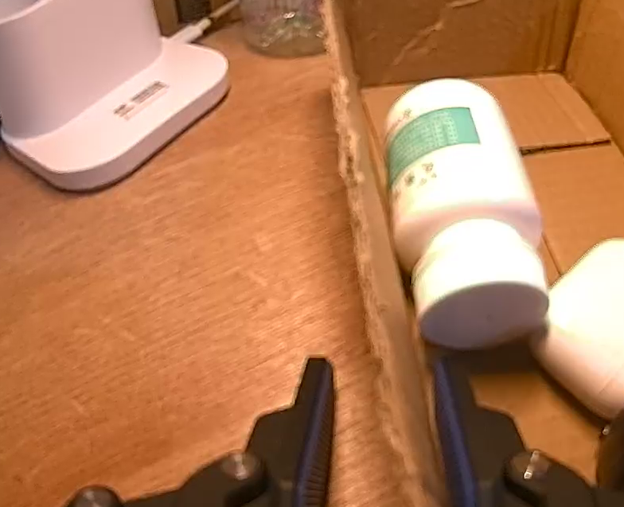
The distance between the lens and the point at (501,188) is 11.5 cm.
The distance separating the point at (546,402) and the point at (159,366) is roughly 11.1 cm.
From the camera's viewpoint, the farther of the point at (310,101) and the point at (376,454) is the point at (310,101).
